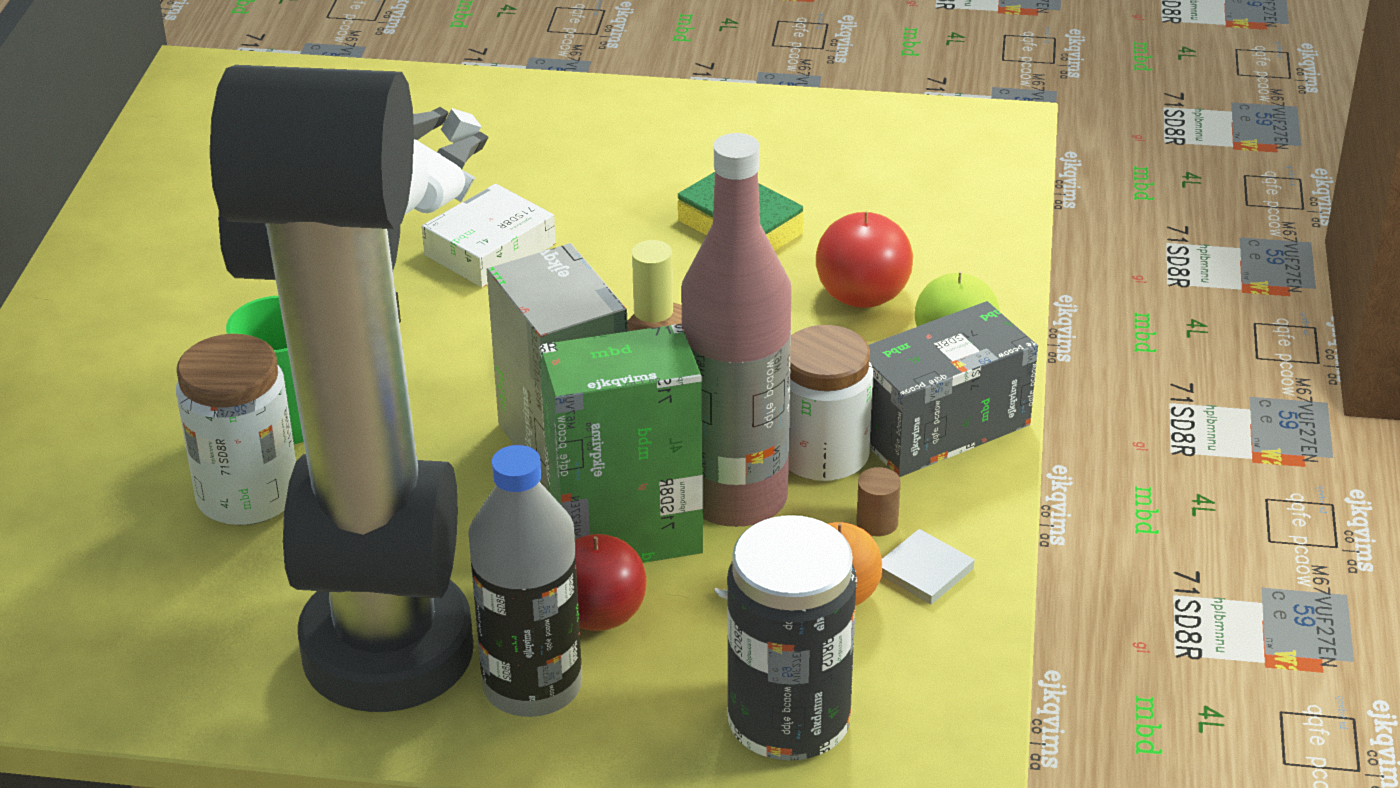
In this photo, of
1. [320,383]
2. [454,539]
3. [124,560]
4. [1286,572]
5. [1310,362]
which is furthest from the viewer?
[1310,362]

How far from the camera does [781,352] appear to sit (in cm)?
166.7

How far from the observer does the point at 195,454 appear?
171.5 cm

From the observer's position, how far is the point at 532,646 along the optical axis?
1559 mm

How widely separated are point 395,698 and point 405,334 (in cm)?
42.0

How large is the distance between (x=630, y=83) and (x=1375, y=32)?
3.360 ft

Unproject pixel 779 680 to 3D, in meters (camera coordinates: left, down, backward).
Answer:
(-0.050, 0.180, -1.515)

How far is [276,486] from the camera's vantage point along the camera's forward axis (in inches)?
68.36

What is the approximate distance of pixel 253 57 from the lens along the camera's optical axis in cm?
227.0

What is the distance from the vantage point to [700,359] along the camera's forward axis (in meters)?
1.662

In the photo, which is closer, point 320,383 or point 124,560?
point 320,383

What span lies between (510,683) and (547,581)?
3.63 inches

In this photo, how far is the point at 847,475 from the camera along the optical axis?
5.834ft

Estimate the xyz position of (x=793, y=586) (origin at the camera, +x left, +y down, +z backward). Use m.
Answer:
(-0.057, 0.118, -1.478)

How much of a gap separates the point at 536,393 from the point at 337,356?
31.8cm

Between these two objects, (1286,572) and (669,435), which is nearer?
(669,435)

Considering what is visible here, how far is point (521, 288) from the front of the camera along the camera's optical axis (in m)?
1.728
